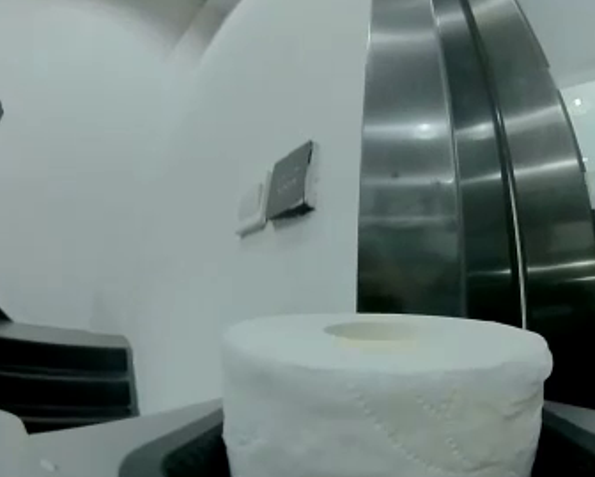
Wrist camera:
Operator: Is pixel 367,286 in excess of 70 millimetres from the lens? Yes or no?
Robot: Yes
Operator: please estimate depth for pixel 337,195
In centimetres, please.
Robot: About 29.1 centimetres
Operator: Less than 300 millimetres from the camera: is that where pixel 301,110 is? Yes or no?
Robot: No
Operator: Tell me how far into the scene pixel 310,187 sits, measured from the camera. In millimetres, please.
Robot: About 324 millimetres
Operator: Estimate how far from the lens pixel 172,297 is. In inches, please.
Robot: About 28.4 inches
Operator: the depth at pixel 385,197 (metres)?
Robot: About 0.173 metres
